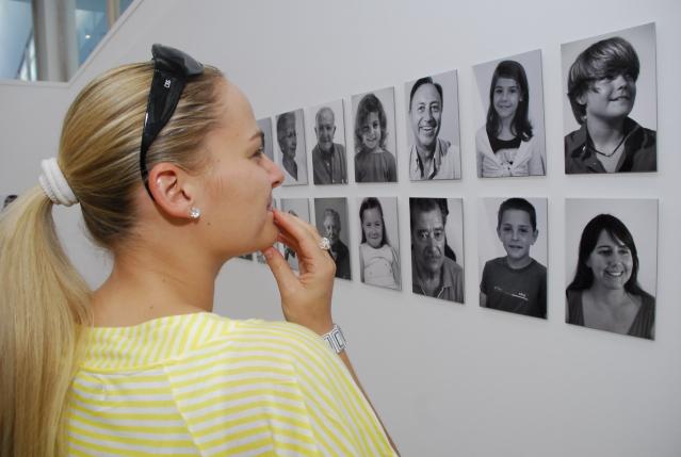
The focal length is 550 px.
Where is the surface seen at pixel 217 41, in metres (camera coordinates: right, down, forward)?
(-0.81, -1.23, 3.60)

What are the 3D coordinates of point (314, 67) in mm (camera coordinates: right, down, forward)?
(-130, -817, 2777)

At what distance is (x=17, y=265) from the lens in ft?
3.44

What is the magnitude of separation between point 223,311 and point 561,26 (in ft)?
10.2

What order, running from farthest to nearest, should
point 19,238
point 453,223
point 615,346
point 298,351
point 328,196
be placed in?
point 328,196 → point 453,223 → point 615,346 → point 19,238 → point 298,351

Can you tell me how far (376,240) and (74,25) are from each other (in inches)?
301

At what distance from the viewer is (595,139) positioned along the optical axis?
1610 mm

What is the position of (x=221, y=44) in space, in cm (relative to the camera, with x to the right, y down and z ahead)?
(-78, -120, 357)

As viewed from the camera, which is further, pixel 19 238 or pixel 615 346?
pixel 615 346

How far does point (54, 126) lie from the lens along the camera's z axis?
6.46m

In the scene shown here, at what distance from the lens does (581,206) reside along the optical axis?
168 centimetres

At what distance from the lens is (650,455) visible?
1.65 metres

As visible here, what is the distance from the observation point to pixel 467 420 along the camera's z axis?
2.21 metres

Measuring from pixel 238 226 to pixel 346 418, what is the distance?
1.58 ft

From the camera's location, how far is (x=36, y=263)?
1.06 meters

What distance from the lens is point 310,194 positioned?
2928 mm

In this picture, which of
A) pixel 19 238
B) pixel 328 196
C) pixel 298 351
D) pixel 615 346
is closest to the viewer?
pixel 298 351

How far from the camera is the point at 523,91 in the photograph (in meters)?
1.79

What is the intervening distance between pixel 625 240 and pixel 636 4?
25.9 inches

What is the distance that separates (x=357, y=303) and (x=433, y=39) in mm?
1292

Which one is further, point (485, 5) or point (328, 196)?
point (328, 196)

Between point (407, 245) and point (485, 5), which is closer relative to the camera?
point (485, 5)

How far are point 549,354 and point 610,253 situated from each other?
0.44 meters
